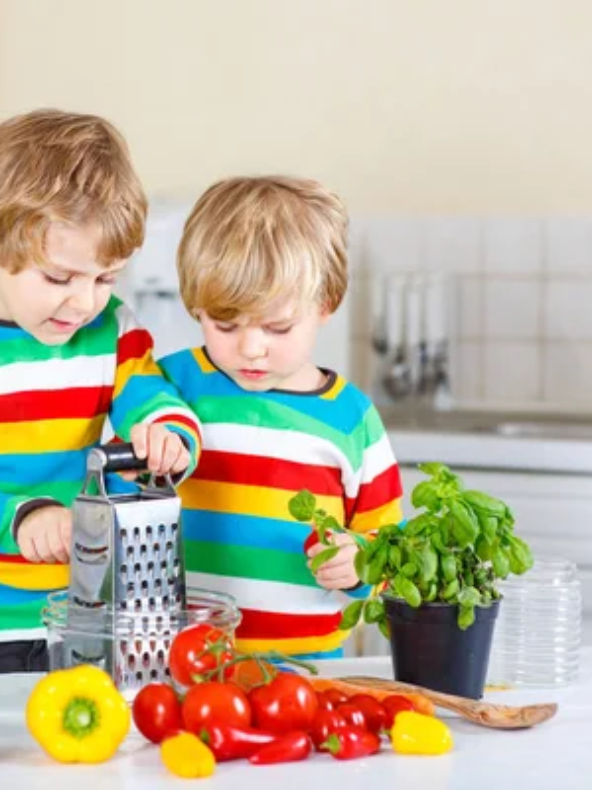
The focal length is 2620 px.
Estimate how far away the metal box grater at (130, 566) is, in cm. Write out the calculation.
Opposite edges: (142, 458), (116, 684)
True size ≈ 22.0 cm
Size in pixels = √((142 - 116)² + (684 - 458)²) = 227 px
Distance = focal length · true size / size in pixels = 2620 · 22.0 / 227 = 253.9 cm
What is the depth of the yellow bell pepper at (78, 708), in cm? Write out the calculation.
Opposite edges: (24, 714), (131, 714)
True size ≈ 9.4 cm
Size in pixels = 131 - 24 = 107 px
Distance = focal length · true size / size in pixels = 2620 · 9.4 / 107 = 230.2 cm
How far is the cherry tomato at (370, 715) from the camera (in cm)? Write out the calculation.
Opposite edges: (358, 693), (383, 729)
True size ≈ 4.0 cm
Size in pixels = √((383 - 358)² + (729 - 693)²) = 44 px
Distance = focal length · true size / size in pixels = 2620 · 4.0 / 44 = 238.2 cm
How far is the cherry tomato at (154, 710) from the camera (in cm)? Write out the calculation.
Opposite edges: (156, 682), (156, 744)
True size ≈ 5.5 cm
Size in pixels = 744 - 682 = 62 px
Distance = focal length · true size / size in pixels = 2620 · 5.5 / 62 = 232.4 cm
